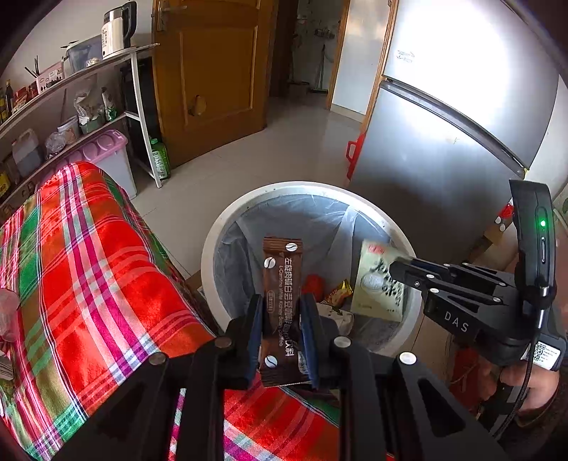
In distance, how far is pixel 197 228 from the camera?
33.64 inches

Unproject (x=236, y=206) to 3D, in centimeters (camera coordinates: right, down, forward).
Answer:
(-5.1, -4.3, 24.9)

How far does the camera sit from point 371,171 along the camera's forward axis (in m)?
0.617

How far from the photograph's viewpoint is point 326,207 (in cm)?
30.6

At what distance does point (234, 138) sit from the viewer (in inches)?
51.76

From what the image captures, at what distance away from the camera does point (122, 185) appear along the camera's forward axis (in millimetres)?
811

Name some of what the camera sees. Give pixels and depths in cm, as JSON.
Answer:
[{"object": "brown coffee sachet", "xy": [282, 284], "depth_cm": 12.2}]

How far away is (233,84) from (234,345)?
1.398 meters

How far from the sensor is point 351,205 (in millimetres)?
290

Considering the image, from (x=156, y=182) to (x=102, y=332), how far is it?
1059 millimetres

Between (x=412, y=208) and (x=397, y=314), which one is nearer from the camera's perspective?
(x=397, y=314)

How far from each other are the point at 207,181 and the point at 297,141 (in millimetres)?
751

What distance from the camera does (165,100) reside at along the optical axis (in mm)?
791

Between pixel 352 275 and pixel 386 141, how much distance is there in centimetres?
43.4

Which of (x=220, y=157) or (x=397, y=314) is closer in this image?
(x=397, y=314)

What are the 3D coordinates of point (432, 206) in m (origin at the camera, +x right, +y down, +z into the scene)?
(0.447, -0.112, 0.524)

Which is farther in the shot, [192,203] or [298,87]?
[298,87]

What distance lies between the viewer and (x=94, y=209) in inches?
6.95
